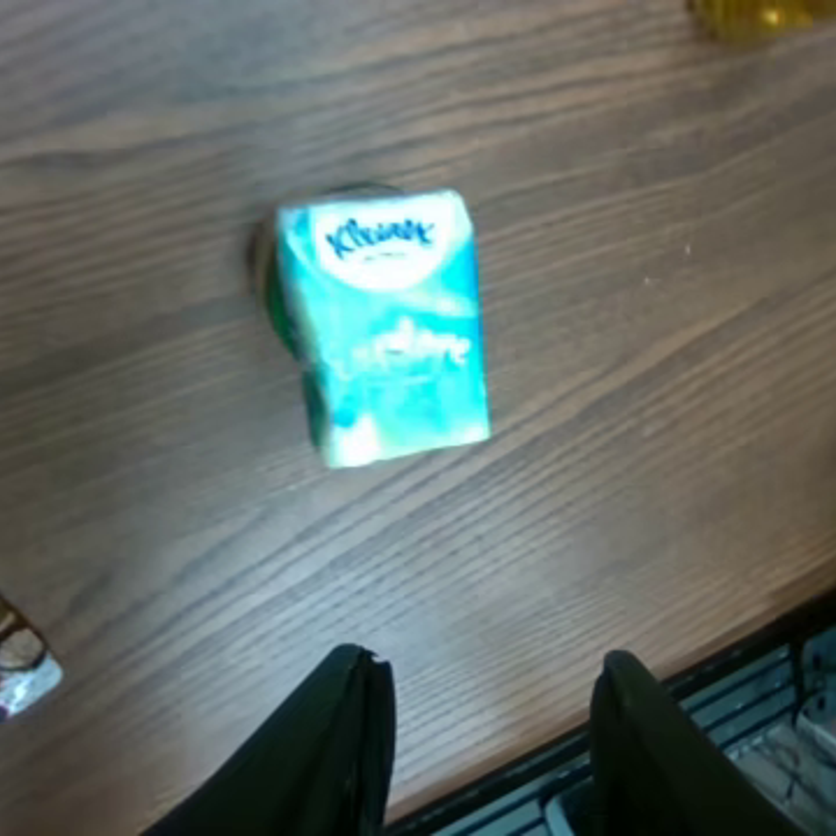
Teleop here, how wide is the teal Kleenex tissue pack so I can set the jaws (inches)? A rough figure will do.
2
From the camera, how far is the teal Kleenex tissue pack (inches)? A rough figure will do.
8
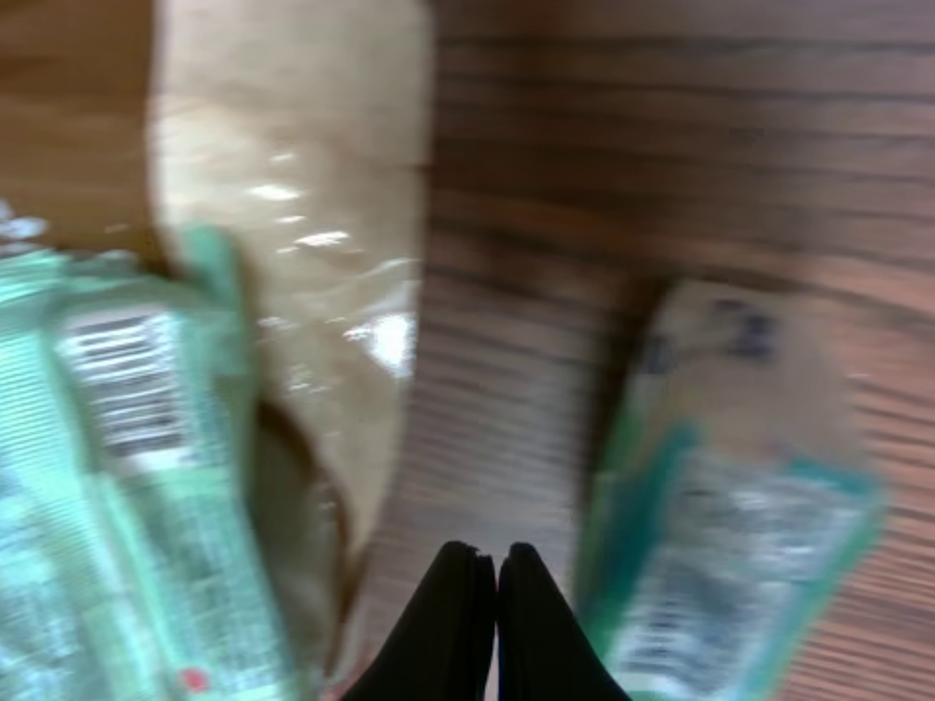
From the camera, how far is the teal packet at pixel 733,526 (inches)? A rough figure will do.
3
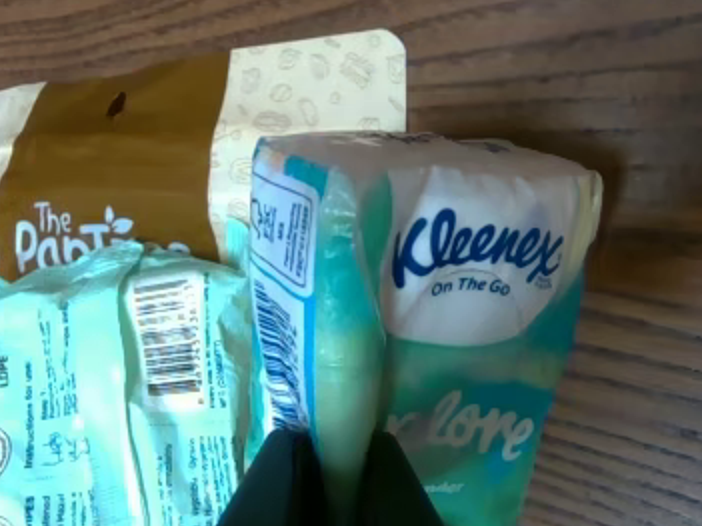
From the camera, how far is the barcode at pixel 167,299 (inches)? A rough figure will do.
5
